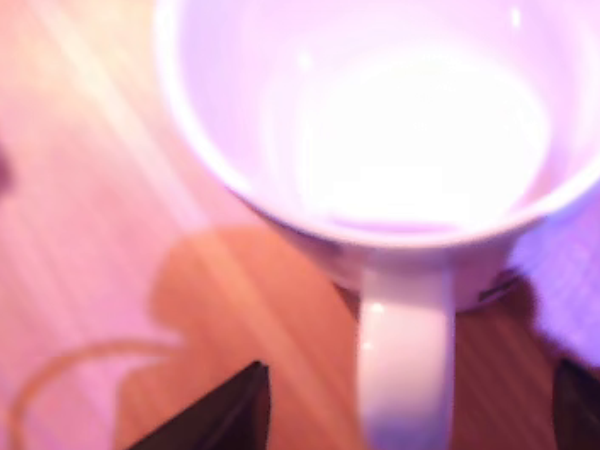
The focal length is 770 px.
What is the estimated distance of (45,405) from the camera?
0.201 m

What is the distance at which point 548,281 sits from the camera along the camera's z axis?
0.617 feet

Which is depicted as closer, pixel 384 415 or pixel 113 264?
pixel 384 415

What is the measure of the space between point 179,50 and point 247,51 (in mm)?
23

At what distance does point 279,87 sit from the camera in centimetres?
16.0

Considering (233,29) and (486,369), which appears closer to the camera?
(233,29)

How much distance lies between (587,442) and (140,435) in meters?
0.119

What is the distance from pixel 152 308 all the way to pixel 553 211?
0.120 m

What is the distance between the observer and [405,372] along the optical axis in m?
0.120

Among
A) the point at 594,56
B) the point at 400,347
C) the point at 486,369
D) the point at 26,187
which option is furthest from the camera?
the point at 26,187

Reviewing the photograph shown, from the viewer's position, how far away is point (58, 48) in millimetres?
235

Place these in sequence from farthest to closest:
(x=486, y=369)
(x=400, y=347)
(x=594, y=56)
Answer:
(x=486, y=369)
(x=594, y=56)
(x=400, y=347)

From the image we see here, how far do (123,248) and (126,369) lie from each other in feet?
0.104

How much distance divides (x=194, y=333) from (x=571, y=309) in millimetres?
94

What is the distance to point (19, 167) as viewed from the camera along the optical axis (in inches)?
8.82

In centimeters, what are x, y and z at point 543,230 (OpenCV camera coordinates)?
(3.9, 0.1, 12.0)

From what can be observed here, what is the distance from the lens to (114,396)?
19.8cm

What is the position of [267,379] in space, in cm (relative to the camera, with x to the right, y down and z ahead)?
(-0.5, 2.5, 12.8)

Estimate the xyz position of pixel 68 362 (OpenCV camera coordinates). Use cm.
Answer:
(-5.7, 3.4, 20.3)

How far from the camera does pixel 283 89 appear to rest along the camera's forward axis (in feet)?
0.530

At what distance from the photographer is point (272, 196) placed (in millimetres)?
121

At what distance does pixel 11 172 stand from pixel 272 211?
129 mm

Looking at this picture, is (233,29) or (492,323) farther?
(492,323)
